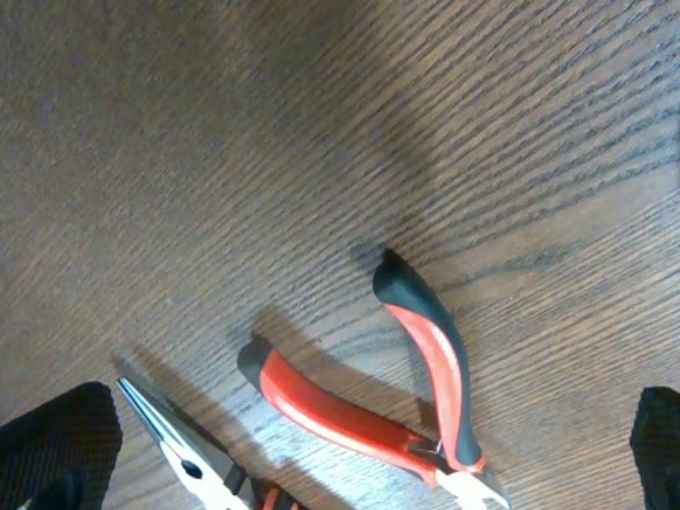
Input: When adding a border on one side to centre the pliers at pixel (448, 462), which side gets the border, right or left?
Output: Right
Input: If the frame stays fixed, which way must the picture move to put the pliers at pixel (448, 462) in the centre, right or left?
Output: Left
